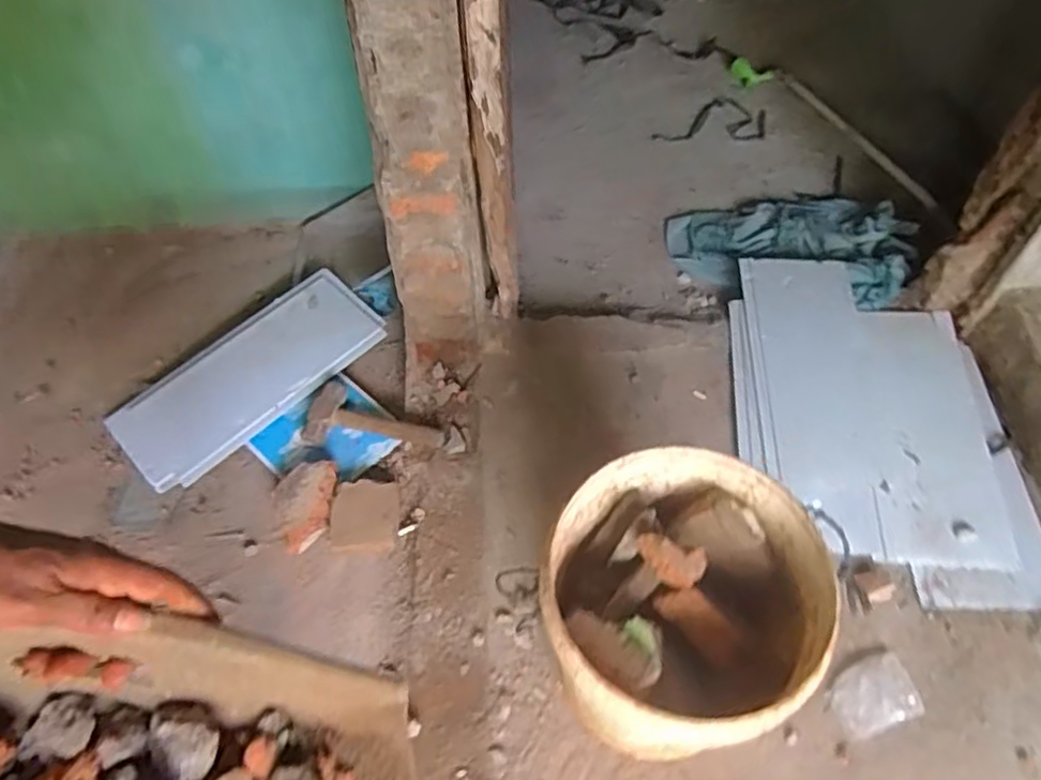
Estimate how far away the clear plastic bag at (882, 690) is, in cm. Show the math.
Opposite edges: (830, 708), (909, 673)
Physical size ≈ 12.1 cm
Size in pixels = sqrt((909 - 830)^2 + (708 - 673)^2) = 86 px
Focal length ≈ 720 px
Depth = focal length * physical size / size in pixels = 720 * 12.1 / 86 = 101.3 cm
